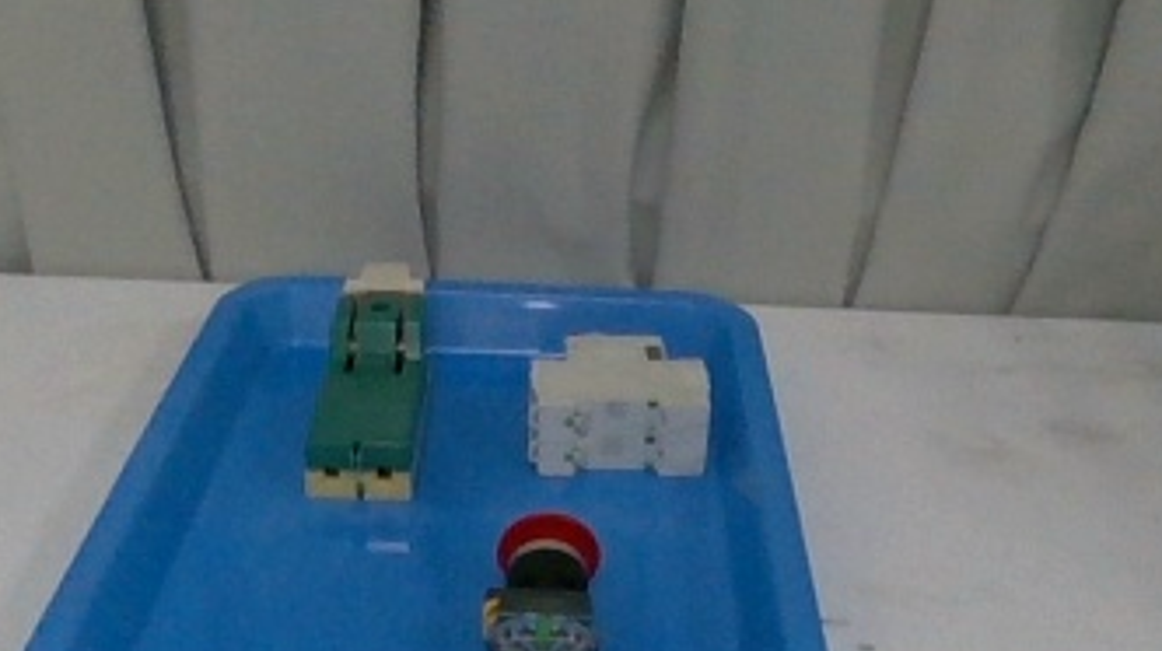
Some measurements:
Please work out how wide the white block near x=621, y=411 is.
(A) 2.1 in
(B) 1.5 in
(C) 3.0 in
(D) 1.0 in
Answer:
(C) 3.0 in
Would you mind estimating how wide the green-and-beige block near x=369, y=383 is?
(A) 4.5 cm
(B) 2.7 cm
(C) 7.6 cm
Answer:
(A) 4.5 cm
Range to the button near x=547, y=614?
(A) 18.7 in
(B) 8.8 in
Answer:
(A) 18.7 in
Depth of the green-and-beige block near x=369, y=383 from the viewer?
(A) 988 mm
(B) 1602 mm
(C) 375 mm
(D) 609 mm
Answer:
(D) 609 mm
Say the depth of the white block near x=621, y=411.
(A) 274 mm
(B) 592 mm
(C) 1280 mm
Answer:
(B) 592 mm
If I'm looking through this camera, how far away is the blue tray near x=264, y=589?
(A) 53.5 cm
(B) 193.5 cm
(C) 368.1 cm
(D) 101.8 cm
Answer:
(A) 53.5 cm
